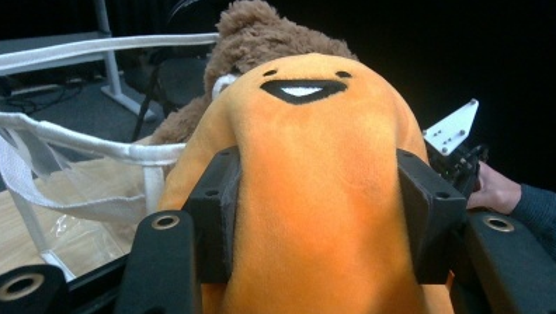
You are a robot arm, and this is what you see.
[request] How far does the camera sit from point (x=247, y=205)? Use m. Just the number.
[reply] 0.08
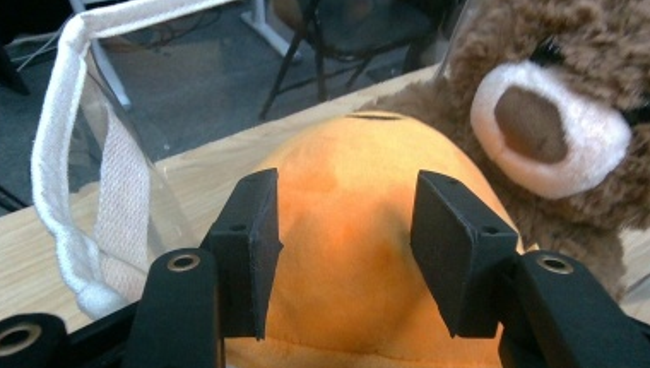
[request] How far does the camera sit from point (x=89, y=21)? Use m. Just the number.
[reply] 0.14
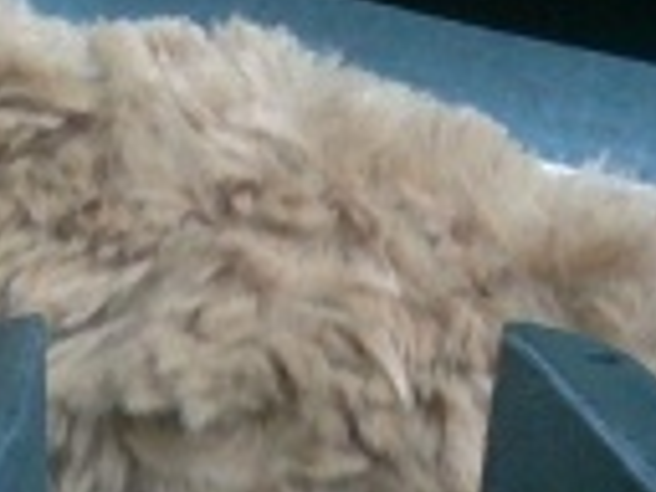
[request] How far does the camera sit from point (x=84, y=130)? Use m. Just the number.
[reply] 0.12
